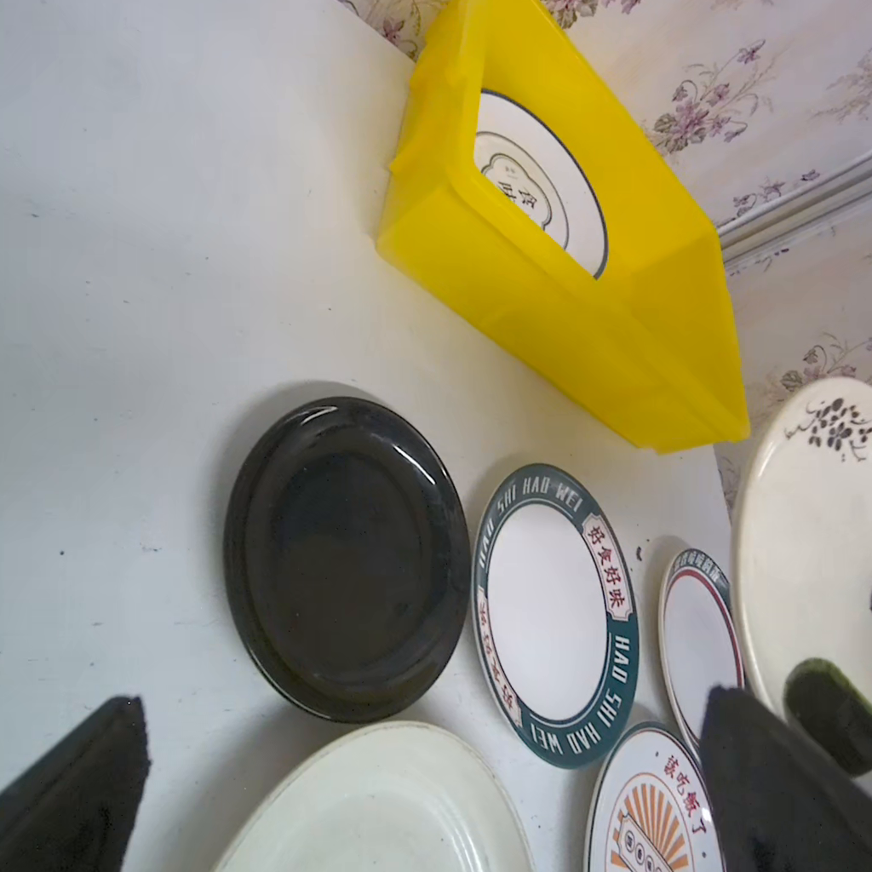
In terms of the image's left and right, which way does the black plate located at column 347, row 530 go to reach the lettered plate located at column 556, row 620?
right
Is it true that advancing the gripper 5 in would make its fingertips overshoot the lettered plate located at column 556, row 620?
no
